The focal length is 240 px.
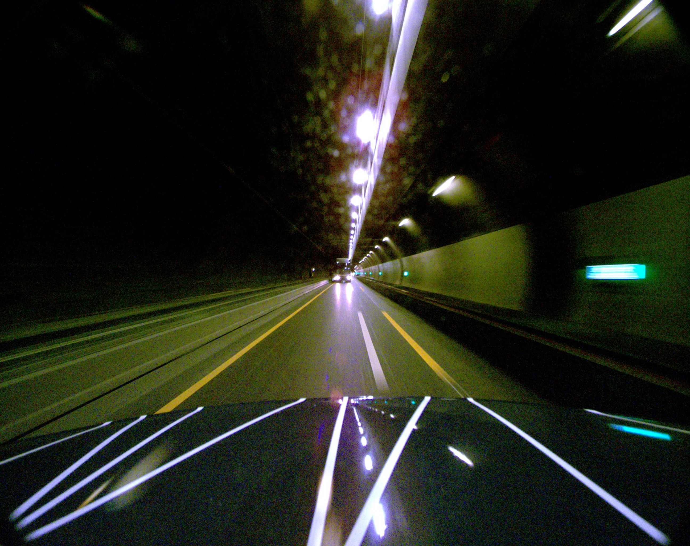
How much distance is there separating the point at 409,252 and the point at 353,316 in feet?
48.9

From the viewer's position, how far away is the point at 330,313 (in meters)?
10.1

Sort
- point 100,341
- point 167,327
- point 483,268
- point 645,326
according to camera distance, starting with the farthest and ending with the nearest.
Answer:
point 483,268 > point 167,327 > point 100,341 > point 645,326

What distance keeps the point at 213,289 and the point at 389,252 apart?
2078 cm

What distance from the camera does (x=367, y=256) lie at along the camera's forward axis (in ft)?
185

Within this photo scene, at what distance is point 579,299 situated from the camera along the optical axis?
630 centimetres

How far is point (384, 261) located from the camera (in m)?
39.2

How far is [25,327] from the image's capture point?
774 cm

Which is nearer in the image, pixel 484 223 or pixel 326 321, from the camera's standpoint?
pixel 326 321

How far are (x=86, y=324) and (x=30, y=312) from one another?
162 centimetres

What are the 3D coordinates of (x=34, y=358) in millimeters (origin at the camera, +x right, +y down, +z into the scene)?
(-6666, 1771, 5175)

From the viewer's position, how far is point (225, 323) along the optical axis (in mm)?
6347

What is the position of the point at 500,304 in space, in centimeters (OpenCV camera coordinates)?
(595, 112, 934)

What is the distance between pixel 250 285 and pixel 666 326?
2718 centimetres

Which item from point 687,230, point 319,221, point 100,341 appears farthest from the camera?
point 319,221

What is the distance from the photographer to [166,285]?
14.3 metres

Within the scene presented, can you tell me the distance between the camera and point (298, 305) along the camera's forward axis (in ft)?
41.7

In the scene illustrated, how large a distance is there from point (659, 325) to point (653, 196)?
244 cm

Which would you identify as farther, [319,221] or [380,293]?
[319,221]

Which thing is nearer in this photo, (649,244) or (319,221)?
(649,244)

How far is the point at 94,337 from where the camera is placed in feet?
22.9

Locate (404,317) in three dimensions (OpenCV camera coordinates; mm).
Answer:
(2110, 1529, 8848)

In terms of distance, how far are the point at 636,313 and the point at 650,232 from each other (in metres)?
1.66
